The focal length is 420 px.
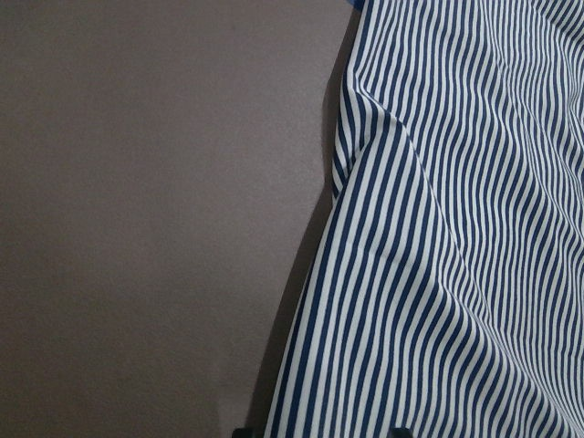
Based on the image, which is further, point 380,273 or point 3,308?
point 380,273

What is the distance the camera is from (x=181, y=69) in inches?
7.33

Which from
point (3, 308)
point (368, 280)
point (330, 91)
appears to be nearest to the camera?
point (3, 308)

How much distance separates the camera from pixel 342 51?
234 millimetres

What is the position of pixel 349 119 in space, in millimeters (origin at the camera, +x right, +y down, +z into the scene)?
(29, -53, 218)

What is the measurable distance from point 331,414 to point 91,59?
174 millimetres

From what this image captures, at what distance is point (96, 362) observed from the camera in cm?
14.9

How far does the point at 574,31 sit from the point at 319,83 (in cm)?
28.3

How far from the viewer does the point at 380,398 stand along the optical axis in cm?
19.1

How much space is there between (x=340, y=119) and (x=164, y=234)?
0.354 feet

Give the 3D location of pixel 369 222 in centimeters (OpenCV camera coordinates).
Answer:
(3.7, 0.0, 20.3)

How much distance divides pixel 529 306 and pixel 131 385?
233 millimetres

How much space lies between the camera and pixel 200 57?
0.629 ft

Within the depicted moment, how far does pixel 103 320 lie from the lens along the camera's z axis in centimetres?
15.3

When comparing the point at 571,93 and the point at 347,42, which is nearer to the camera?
the point at 347,42

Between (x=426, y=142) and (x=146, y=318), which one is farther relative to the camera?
(x=426, y=142)

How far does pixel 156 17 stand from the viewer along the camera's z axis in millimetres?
186

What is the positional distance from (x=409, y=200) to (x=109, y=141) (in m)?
0.139

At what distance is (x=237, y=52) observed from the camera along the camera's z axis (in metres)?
0.202

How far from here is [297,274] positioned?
194 millimetres

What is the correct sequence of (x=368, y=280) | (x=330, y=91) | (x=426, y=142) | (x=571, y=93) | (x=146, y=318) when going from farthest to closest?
(x=571, y=93), (x=426, y=142), (x=330, y=91), (x=368, y=280), (x=146, y=318)

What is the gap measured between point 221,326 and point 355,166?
0.099m

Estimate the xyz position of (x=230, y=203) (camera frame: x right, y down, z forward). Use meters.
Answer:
(-0.027, -0.008, 0.185)
